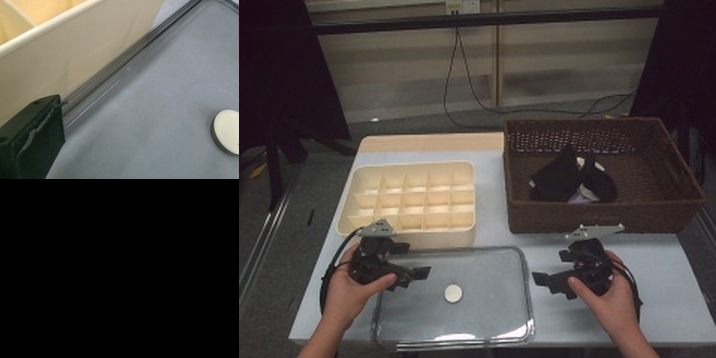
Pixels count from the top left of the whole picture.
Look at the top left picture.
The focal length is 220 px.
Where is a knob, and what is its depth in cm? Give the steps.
Position in the image: (231, 131)
Edges: (227, 109), (232, 153)
Span in the image = √((232 − 227)² + (153 − 109)²) = 44 px
True span ≈ 3.4 cm
Distance = focal length × true span ÷ span in the image = 220 × 3.4 ÷ 44 = 17.0 cm
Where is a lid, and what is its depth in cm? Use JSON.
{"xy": [161, 112], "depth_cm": 16.2}
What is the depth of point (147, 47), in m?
0.189
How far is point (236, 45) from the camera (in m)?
0.219
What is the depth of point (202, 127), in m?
0.164
